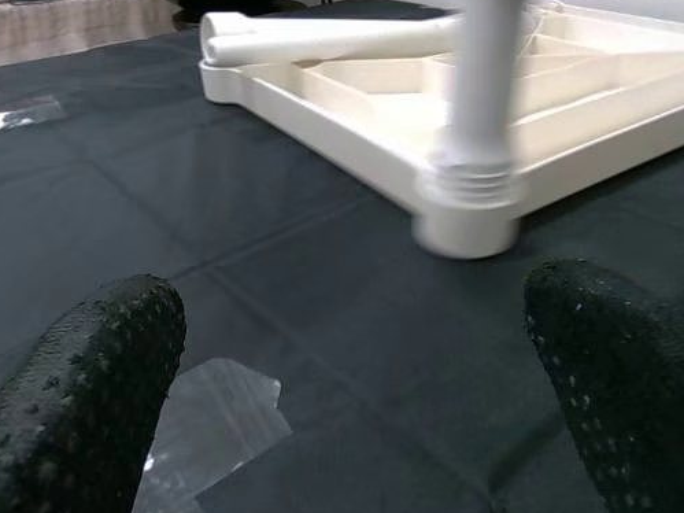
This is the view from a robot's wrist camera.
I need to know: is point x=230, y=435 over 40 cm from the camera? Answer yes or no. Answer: No
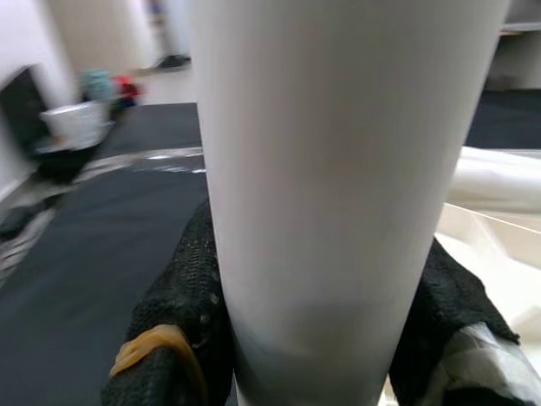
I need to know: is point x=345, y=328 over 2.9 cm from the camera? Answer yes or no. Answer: Yes
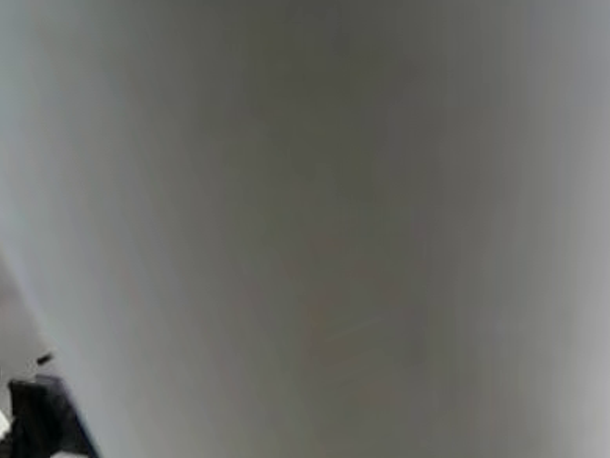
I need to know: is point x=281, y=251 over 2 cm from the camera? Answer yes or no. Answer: Yes
